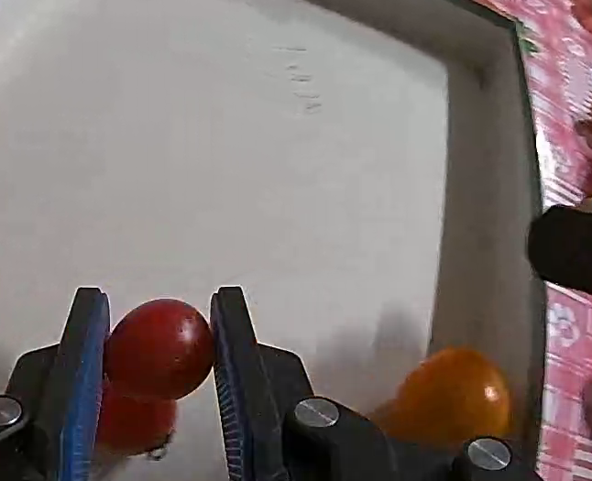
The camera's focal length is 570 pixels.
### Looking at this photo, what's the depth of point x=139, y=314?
Roughly 114 mm

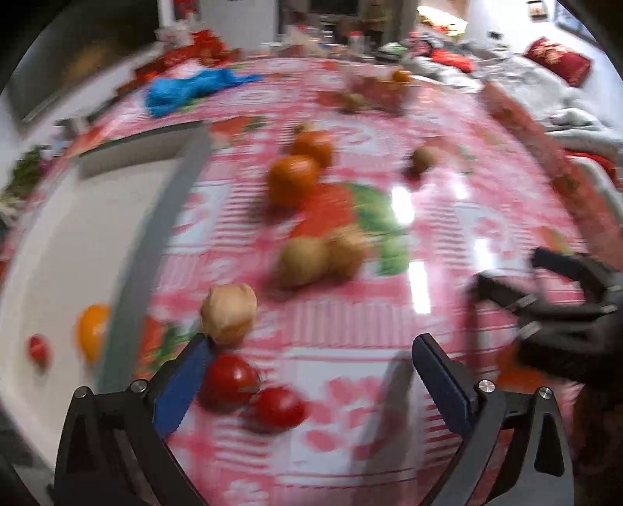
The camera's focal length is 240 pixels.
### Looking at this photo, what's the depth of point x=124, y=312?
Roughly 92 mm

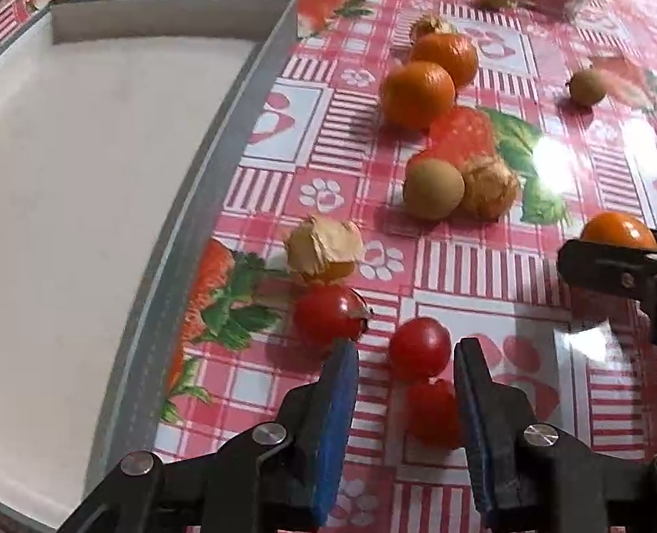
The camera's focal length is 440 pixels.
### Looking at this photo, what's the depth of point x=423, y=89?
Roughly 194 mm

